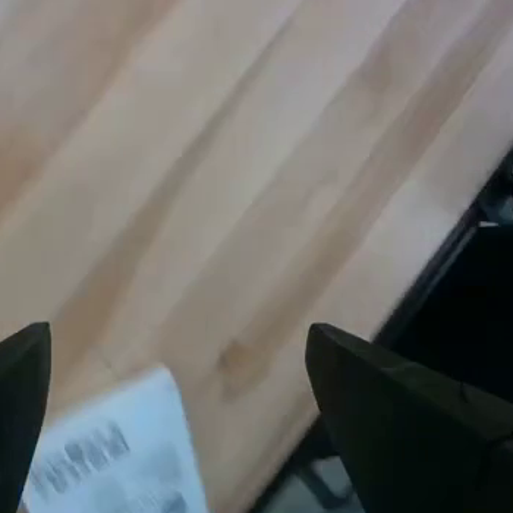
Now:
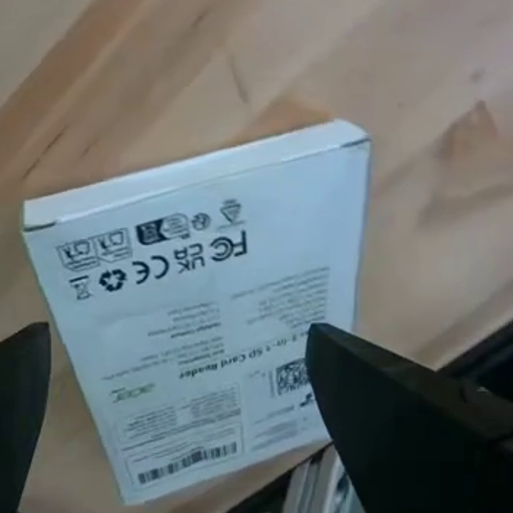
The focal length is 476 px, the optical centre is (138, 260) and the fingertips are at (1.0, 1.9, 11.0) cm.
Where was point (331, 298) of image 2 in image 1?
[180, 458]
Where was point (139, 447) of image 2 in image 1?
out of view
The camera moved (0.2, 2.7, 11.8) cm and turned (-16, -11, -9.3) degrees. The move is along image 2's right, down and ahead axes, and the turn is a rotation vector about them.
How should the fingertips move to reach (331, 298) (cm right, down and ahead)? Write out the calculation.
Same point in image 1: (180, 458)
Lens distortion: small
With the camera's turn undone = (180, 458) rotated by (16, 11, 9.3) degrees = (247, 330)
Shift in x = 247 - 331 = -84 px
Pixels from centre = 247 - 138 = 109 px
Depth = (focal length * move right - pixels from centre * move ahead) / shift = (476 * 0.2 - 109 * 11.8) / (-84) = (95.2 - 1286.2) / (-84) = -1191 / (-84) = 14.2 cm
Right of the camera = (x - centre x) * depth / focal length = (331 - 138) * 14.2 / 476 = 5.8 cm
Down from the camera = (y - centre y) * depth / focal length = (298 - 260) * 14.2 / 476 = 1.1 cm
From the fingertips = (right, down, depth) - fingertips = (5.8, 1.1, 14.2) - (1.0, 1.9, 11.0) = (4.8, -0.8, 3.2) cm
Between the fingers? no
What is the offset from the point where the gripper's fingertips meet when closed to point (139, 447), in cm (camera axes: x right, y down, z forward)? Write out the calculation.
Same point in image 1: out of view, so can't triangulate
Depth by eye: about 15.2 cm
Right of the camera = (x - centre x) * depth / focal length = (139 - 138) * 15.2 / 476 = 0.0 cm
Down from the camera = (y - centre y) * depth / focal length = (447 - 260) * 15.2 / 476 = 6.0 cm
From the fingertips = (right, down, depth) - fingertips = (0.0, 6.0, 15.2) - (1.0, 1.9, 11.0) = (-1.0, 4.1, 4.2) cm
Between the fingers? no
